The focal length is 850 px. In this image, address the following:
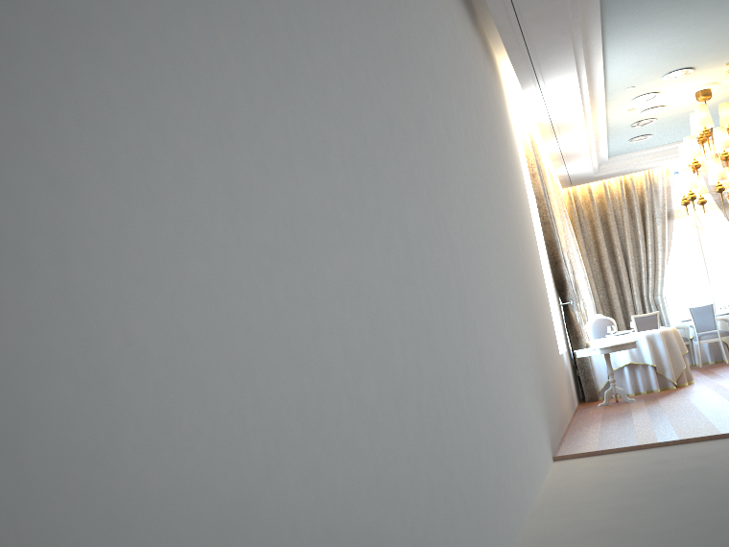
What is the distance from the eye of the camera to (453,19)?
6789 mm

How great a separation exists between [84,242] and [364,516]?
130 cm

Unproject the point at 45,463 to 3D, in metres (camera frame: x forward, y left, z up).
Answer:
(1.12, 0.42, -0.25)

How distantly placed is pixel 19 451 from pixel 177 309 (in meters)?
0.50

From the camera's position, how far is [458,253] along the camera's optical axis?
469 cm

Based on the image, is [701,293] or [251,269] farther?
[701,293]

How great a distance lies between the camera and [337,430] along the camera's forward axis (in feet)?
7.33

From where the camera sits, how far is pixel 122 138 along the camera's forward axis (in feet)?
4.83

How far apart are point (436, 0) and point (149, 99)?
15.8ft

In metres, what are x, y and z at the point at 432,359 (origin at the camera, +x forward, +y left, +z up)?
(3.51, -0.28, -0.35)

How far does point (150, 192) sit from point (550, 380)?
24.6 ft

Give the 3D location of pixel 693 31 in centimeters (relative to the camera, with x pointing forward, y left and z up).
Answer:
(1033, -398, 293)

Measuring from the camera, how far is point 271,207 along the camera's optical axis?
210 centimetres

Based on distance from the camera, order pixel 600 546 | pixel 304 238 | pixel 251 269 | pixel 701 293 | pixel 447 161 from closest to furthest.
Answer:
pixel 251 269 → pixel 304 238 → pixel 600 546 → pixel 447 161 → pixel 701 293

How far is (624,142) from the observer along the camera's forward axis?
52.5 feet

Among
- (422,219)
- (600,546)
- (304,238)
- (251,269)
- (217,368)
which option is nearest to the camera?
(217,368)

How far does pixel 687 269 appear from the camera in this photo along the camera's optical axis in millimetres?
24067

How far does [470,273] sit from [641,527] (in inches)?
64.3

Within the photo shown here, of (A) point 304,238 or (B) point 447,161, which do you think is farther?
(B) point 447,161

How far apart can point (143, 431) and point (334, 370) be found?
0.99m

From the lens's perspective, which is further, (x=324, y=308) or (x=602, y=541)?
(x=602, y=541)

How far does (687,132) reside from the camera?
53.0ft

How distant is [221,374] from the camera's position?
166cm
